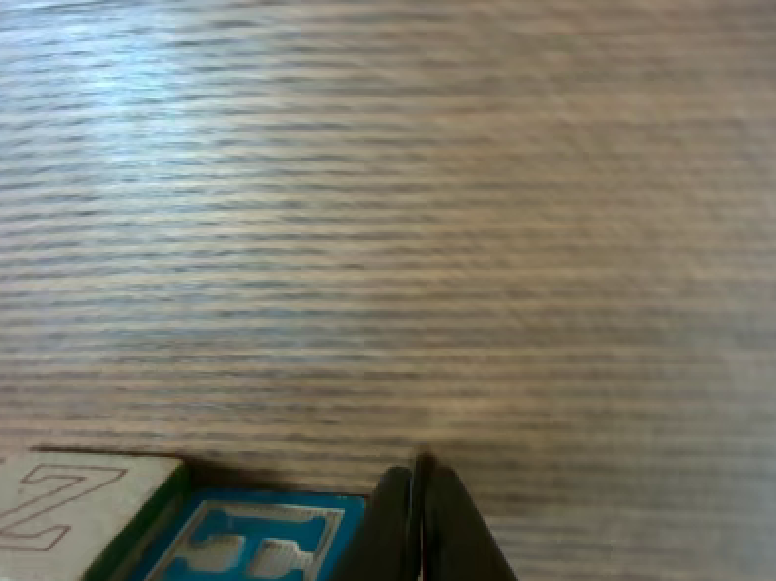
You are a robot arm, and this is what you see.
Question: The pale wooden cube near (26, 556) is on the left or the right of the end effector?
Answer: Looks like left.

